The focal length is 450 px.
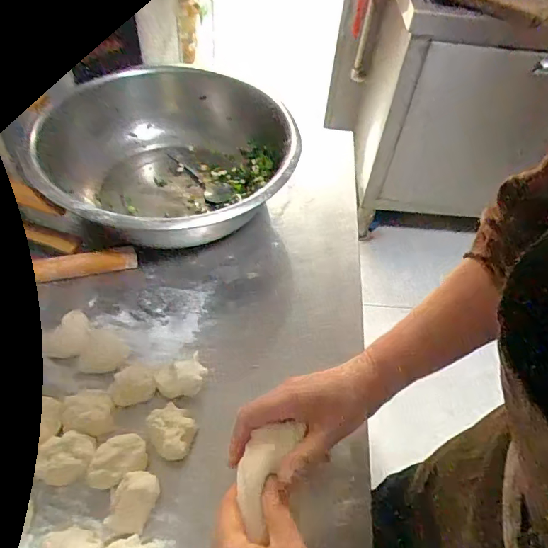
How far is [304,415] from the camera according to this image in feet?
1.128

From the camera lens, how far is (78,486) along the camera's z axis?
39.4cm

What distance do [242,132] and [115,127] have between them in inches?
7.51

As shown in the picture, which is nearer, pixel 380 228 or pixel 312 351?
pixel 312 351

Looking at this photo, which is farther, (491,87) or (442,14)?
(491,87)

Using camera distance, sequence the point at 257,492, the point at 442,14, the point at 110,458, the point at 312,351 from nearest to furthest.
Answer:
1. the point at 257,492
2. the point at 110,458
3. the point at 312,351
4. the point at 442,14

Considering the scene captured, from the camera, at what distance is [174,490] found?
404mm

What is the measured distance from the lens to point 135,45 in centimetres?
82.1

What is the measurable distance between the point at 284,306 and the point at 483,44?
0.969 meters

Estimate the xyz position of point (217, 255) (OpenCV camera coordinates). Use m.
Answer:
(-0.073, -0.023, 0.573)

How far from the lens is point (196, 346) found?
498 mm

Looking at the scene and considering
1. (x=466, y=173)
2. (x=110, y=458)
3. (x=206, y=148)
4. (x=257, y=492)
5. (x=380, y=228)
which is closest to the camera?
(x=257, y=492)

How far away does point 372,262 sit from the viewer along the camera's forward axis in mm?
1735

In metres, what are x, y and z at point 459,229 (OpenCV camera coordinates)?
(0.718, -0.171, 1.722)

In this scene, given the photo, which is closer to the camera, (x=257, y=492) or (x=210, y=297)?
(x=257, y=492)

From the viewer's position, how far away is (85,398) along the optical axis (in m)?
0.428

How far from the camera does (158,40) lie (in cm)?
120.0

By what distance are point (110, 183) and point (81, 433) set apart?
353 mm

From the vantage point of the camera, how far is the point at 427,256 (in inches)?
68.72

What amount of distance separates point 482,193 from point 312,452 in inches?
57.65

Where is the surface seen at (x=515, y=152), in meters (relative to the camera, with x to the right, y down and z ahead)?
(0.804, -0.405, 1.485)

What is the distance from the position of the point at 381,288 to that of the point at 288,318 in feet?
4.285

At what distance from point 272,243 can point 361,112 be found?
147.0 cm
